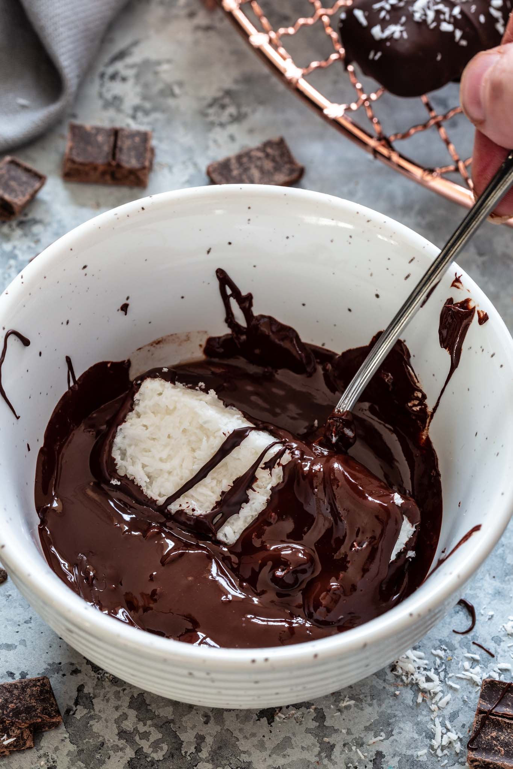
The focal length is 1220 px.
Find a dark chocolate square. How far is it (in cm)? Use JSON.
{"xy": [258, 166], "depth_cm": 44.4}
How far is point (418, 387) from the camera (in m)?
0.346
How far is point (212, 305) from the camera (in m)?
0.362
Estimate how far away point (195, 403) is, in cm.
34.4
